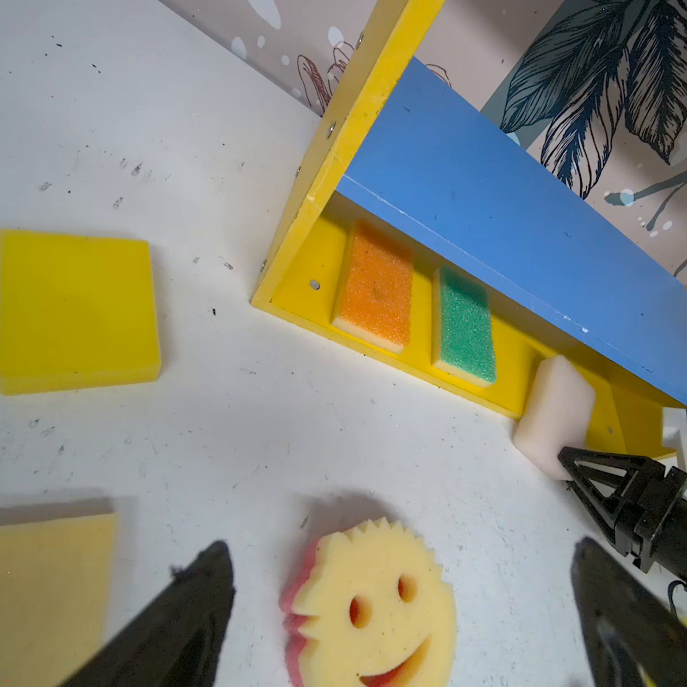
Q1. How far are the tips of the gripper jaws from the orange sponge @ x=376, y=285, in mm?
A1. ~277 mm

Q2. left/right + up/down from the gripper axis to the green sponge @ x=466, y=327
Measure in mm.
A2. 74 mm to the right; 86 mm down

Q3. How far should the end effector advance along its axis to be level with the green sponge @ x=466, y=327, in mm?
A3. ~303 mm

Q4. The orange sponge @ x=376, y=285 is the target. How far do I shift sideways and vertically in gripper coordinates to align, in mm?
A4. 18 mm to the left; 33 mm down

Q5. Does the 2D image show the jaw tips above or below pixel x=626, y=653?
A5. above

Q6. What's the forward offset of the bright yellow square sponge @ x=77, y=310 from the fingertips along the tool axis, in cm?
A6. ~14.2 cm

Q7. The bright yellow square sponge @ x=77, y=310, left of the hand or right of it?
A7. left

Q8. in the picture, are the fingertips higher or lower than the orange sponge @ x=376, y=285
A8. lower

